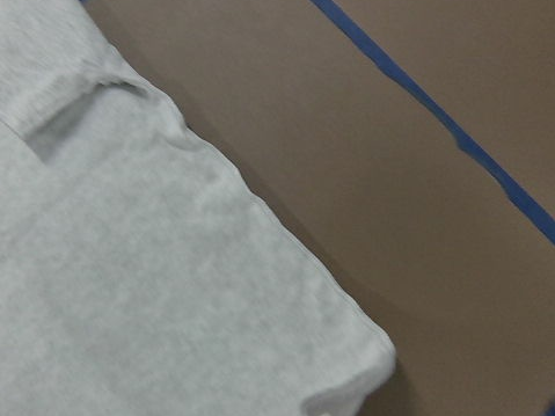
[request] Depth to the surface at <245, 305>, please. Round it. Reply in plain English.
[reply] The surface at <245, 305> has a depth from the camera of 31 cm.
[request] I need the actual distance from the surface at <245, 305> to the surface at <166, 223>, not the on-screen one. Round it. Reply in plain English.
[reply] Straight-line distance, the surface at <245, 305> to the surface at <166, 223>: 7 cm.
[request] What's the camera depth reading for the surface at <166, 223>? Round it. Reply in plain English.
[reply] The camera depth at the surface at <166, 223> is 33 cm.
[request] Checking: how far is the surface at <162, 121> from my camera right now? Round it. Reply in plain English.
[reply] Looking through the camera, the surface at <162, 121> is about 35 cm away.
